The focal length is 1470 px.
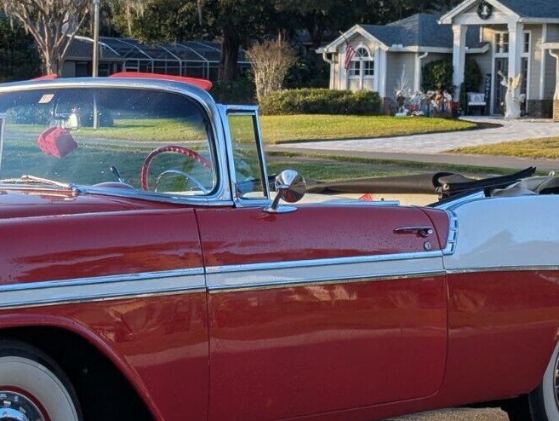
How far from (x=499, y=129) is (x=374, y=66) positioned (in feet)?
43.2

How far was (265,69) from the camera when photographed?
6187 cm

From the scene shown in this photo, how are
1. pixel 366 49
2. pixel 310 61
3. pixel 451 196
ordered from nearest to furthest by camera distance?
pixel 451 196 → pixel 366 49 → pixel 310 61

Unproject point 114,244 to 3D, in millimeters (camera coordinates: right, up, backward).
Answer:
(-590, -120, -5244)

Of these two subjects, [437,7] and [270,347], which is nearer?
[270,347]

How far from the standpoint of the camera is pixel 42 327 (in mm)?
5152

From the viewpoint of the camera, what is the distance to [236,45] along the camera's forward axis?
7616cm

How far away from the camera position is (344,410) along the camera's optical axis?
19.6ft

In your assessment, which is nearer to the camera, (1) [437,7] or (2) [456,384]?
(2) [456,384]

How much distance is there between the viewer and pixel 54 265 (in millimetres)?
5060

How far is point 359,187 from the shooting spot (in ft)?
26.2

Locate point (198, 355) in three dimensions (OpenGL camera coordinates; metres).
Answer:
(-0.30, -0.54, -5.43)

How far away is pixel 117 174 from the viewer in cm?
590

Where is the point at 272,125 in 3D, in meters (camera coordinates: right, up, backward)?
(-0.25, 2.94, -51.50)

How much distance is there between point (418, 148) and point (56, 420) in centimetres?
3706

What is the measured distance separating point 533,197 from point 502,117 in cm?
5306

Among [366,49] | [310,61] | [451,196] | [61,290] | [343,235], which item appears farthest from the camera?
[310,61]

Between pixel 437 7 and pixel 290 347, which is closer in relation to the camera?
pixel 290 347

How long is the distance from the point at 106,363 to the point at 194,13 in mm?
66373

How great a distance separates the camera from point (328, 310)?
5.86m

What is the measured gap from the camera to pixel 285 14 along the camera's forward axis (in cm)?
7277

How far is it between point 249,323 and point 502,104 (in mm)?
55796

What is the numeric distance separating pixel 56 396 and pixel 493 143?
129 ft
